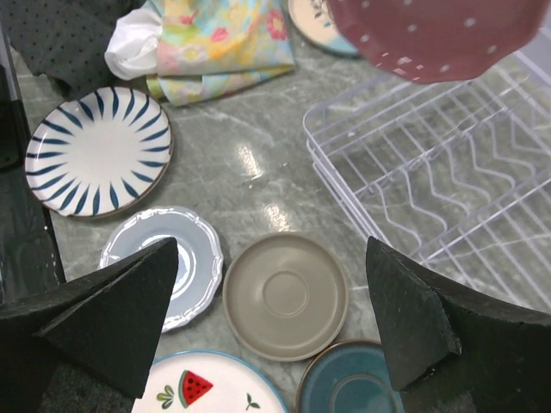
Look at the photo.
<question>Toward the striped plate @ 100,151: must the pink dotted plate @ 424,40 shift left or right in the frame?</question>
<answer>left</answer>
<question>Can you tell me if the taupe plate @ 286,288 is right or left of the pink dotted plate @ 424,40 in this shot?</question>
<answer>left</answer>
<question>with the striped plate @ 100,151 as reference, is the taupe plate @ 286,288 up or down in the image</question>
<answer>down</answer>
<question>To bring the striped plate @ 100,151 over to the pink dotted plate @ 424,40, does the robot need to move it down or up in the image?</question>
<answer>up</answer>
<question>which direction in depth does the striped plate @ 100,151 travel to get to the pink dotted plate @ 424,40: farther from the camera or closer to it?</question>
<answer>closer</answer>
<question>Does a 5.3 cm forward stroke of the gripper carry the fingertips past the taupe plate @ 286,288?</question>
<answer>No</answer>
